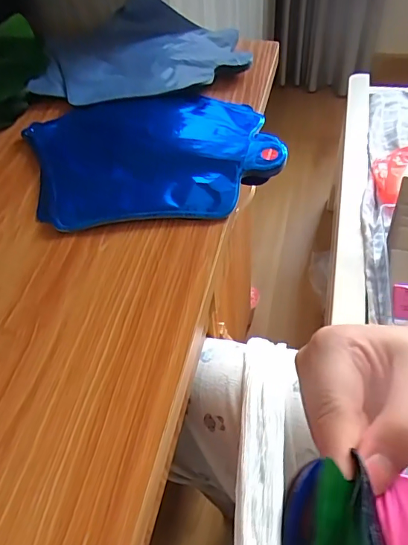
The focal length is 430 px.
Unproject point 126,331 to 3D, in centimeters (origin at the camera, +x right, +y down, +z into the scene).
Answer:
(-5.7, 4.4, 31.7)

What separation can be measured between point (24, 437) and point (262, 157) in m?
0.30

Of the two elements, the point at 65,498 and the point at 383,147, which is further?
the point at 383,147

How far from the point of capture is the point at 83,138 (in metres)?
0.46

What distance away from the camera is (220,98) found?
50.1 cm

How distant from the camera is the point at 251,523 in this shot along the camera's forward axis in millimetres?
388

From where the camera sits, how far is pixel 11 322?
332 millimetres

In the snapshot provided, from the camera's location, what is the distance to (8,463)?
0.866 ft

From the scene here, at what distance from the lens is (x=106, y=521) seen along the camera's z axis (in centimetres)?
24.1

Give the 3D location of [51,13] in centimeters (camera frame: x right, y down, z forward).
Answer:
(-21.6, -36.8, 61.9)

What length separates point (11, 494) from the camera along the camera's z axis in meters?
0.25

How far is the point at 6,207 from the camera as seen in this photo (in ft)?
1.38

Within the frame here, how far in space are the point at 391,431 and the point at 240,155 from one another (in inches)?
11.84

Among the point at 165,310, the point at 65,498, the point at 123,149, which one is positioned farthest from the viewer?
the point at 123,149

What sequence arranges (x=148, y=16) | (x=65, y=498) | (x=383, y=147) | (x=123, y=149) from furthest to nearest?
1. (x=383, y=147)
2. (x=148, y=16)
3. (x=123, y=149)
4. (x=65, y=498)

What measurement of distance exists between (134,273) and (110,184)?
0.11 meters

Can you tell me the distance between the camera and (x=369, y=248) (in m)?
0.79

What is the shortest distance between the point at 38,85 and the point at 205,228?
324 millimetres

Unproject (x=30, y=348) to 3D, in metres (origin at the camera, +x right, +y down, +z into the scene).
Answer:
(-0.129, 0.057, 0.316)

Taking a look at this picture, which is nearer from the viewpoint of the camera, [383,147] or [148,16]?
[148,16]

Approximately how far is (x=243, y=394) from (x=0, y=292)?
270mm
